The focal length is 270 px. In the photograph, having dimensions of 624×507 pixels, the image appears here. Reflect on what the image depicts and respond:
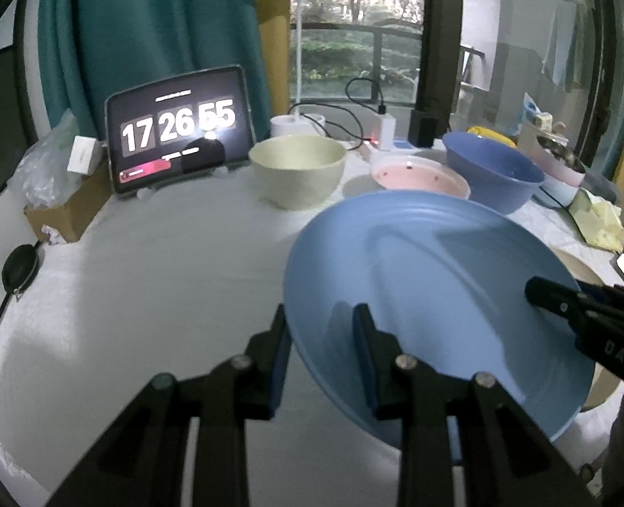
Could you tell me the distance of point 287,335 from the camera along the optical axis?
101 mm

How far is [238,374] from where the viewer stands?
2.82 inches

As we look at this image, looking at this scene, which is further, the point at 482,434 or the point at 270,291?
the point at 270,291

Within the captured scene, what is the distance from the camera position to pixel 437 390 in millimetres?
62

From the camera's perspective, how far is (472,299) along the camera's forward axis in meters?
0.143

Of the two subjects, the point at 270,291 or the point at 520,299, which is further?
the point at 270,291

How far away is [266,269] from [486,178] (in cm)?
26.8

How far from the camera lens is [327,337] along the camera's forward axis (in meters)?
0.114

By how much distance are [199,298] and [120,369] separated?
10.1cm

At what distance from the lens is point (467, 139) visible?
0.333m

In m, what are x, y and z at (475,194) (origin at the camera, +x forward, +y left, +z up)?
(0.283, -0.207, 0.075)

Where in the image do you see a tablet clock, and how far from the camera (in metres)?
[177,128], 0.343 metres

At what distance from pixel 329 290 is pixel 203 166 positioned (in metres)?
0.336

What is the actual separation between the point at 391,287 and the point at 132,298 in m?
0.236

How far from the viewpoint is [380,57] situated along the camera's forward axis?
47.1 cm

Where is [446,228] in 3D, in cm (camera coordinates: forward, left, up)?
(18.3, -10.3, 1.9)

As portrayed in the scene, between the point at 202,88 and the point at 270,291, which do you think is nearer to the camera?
the point at 270,291

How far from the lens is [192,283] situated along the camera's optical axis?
23.4 cm

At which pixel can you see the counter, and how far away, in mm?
(151, 270), 242 mm
